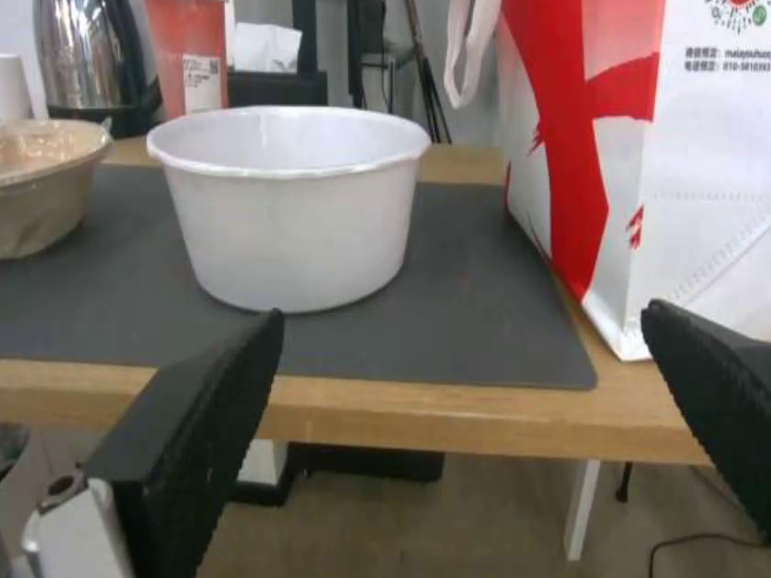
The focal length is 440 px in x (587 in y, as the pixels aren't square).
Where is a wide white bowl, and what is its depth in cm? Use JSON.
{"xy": [292, 203], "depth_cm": 30.2}
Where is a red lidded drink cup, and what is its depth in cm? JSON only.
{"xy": [184, 37], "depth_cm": 45.8}
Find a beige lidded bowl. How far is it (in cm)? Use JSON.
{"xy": [37, 182], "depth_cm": 36.6}
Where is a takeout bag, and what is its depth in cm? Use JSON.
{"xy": [699, 126], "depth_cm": 28.6}
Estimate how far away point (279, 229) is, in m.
0.310
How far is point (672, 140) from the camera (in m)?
0.288
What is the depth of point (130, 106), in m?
0.799
